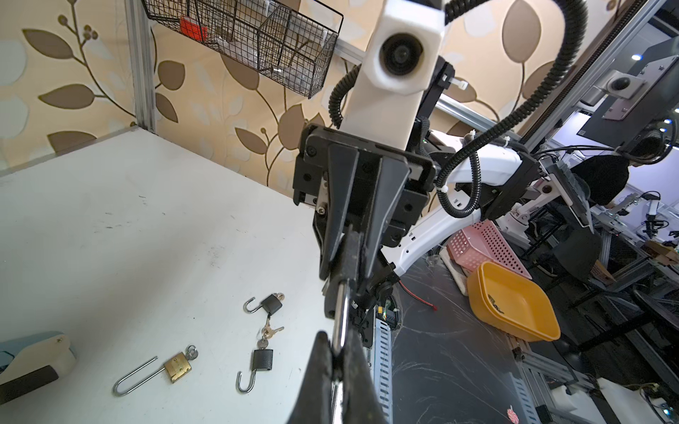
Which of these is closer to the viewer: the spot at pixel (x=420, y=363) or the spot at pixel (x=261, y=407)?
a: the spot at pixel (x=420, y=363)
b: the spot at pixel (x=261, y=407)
b: the spot at pixel (x=261, y=407)
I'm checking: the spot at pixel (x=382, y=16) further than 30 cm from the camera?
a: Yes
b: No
b: No
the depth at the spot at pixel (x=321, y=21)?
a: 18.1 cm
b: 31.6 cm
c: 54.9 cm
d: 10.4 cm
c: 54.9 cm
